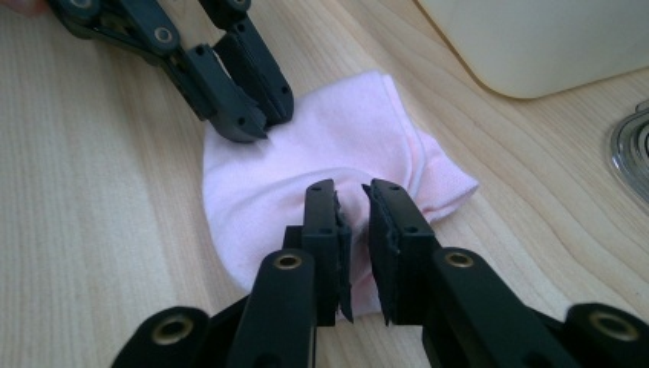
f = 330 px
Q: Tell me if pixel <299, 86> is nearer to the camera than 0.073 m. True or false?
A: False
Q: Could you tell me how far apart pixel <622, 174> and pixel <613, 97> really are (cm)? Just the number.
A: 5.1
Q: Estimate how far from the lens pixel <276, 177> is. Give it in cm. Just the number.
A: 11.4
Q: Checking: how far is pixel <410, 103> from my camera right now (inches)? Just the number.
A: 6.6
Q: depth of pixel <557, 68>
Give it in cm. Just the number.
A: 15.1
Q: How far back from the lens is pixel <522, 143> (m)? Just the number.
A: 0.159
